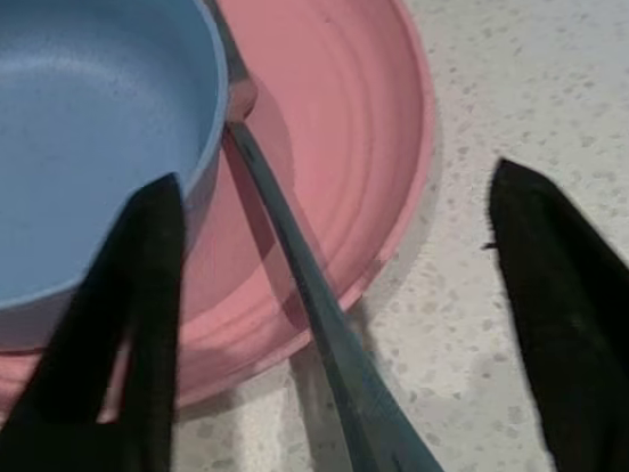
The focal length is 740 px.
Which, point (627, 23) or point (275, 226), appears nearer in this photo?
point (275, 226)

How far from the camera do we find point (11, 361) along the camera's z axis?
197 mm

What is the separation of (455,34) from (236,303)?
14.1 centimetres

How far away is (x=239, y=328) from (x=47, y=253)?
6.1 centimetres

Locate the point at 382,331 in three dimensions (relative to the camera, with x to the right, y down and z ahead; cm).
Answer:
(2.1, 3.0, 23.3)

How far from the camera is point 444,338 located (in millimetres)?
234

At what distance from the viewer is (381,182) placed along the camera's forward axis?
227 millimetres

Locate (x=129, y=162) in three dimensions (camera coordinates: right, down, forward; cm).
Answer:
(-5.7, -2.3, 22.6)

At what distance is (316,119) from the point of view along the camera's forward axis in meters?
0.245

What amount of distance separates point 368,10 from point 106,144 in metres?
0.097

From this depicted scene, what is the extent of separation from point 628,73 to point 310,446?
187 mm

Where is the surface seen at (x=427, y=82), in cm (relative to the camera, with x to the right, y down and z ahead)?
(3.4, -4.7, 22.6)

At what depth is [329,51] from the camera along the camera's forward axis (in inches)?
9.93

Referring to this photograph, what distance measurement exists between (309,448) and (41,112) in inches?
5.23

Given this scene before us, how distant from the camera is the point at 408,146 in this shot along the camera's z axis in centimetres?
22.4

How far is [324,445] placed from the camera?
0.216 meters

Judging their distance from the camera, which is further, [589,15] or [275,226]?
[589,15]

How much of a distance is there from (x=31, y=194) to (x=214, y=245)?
5.7 cm

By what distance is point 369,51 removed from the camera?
24.6 centimetres

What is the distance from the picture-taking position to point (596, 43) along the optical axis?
0.952 feet
